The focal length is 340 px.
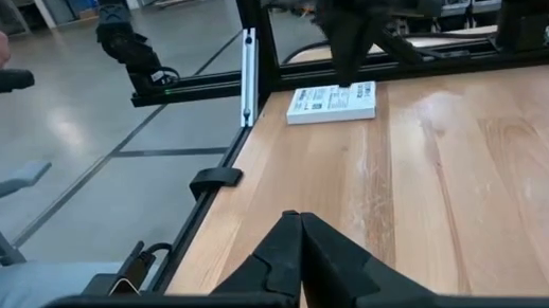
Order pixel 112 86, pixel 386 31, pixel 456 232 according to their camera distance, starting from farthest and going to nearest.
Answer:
1. pixel 112 86
2. pixel 386 31
3. pixel 456 232

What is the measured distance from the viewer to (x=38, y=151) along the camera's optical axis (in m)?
2.62

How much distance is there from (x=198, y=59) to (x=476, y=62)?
125.81 inches

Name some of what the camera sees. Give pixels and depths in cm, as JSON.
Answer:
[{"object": "white printed card", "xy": [332, 101], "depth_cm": 47.3}]

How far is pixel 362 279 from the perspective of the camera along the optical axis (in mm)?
63

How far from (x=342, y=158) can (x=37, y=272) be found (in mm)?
516

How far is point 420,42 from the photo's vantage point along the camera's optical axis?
620 millimetres

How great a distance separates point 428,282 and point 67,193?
2.26 m

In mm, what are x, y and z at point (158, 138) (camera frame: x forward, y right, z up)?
(2410, -818, 111)

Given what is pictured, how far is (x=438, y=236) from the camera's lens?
0.28 metres

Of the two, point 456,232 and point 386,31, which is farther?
point 386,31

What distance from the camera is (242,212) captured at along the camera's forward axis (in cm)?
34.7

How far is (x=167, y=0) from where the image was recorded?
5.88 metres

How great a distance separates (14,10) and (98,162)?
15.626ft

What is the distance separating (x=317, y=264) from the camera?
80 millimetres

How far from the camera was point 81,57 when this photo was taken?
15.917 feet

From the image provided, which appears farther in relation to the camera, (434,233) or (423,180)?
(423,180)

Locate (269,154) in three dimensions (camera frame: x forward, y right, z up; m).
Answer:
(0.426, -0.006, 0.000)
